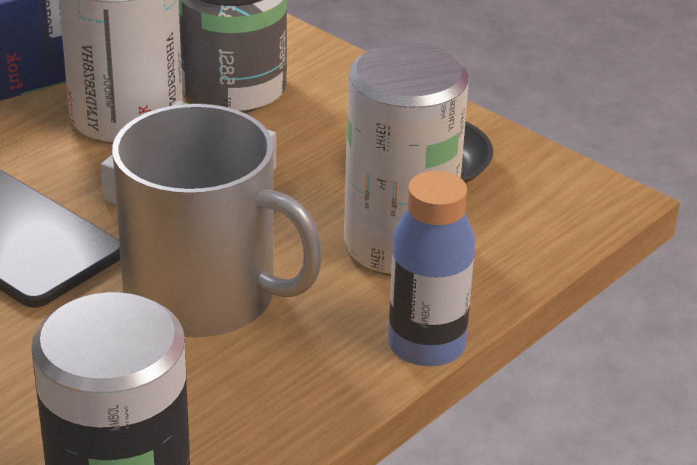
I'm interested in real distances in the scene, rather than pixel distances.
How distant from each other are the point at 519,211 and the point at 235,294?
0.206m

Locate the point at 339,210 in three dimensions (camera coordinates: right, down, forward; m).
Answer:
(-0.006, -0.014, 0.995)

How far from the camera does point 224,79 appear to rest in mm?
1058

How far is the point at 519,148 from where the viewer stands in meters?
1.055

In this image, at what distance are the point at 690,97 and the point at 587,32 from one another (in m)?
0.245

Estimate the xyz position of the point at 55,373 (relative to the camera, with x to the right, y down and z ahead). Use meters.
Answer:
(-0.124, 0.060, 0.688)

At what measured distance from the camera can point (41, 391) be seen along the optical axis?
701 mm

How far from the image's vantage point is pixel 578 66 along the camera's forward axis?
263.2 centimetres

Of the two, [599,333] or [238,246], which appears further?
[599,333]

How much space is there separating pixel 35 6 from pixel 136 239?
0.260 m

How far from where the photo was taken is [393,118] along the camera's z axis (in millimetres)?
876

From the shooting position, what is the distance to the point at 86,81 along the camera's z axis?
1.020 meters

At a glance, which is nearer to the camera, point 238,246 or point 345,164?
point 238,246

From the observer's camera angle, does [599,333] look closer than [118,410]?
No

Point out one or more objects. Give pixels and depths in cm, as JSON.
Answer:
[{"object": "mug", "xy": [208, 228], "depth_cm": 85.2}]

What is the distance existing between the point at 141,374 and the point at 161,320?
1.39 inches

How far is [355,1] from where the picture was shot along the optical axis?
9.150 ft

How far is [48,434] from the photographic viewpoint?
0.714m
